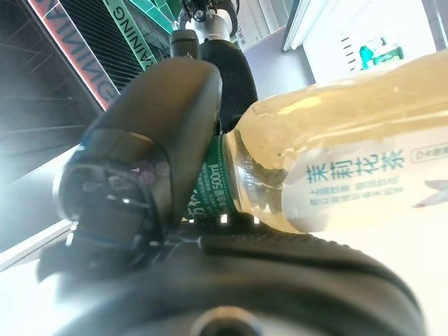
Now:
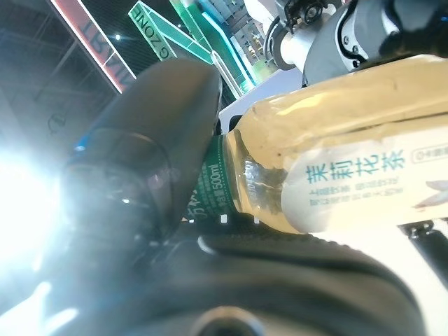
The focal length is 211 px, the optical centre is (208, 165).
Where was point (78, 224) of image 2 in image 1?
moved
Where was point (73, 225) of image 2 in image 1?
moved
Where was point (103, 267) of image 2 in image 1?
moved
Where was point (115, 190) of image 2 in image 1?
moved
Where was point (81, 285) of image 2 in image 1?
moved
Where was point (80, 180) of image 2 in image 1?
moved
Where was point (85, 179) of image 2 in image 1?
moved
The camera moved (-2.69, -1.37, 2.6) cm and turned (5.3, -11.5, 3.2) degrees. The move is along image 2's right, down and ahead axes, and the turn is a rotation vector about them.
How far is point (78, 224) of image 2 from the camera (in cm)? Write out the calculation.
Same point in image 1: it moved, so can't triangulate
Depth ≈ 4.7 cm
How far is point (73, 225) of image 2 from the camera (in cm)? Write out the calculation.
Same point in image 1: it moved, so can't triangulate
Depth ≈ 4.7 cm
